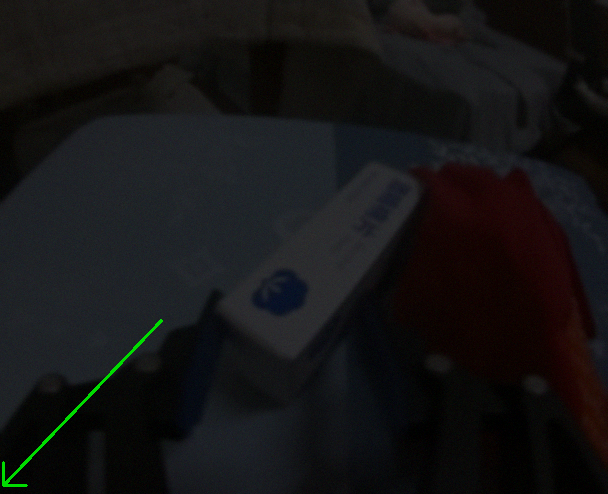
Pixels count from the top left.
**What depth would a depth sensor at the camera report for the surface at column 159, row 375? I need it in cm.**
roughly 7.3 centimeters

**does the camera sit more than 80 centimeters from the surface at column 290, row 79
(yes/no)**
no

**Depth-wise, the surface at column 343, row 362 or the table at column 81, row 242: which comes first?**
the surface at column 343, row 362

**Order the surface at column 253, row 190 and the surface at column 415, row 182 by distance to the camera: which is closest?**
the surface at column 415, row 182

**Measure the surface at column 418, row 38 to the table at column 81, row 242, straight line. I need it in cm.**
roughly 118.5 centimeters

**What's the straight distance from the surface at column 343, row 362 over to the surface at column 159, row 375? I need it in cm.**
roughly 9.5 centimeters

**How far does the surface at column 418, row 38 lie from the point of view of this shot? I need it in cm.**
roughly 96.8 centimeters

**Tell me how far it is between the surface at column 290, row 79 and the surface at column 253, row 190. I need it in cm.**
roughly 40.2 centimeters

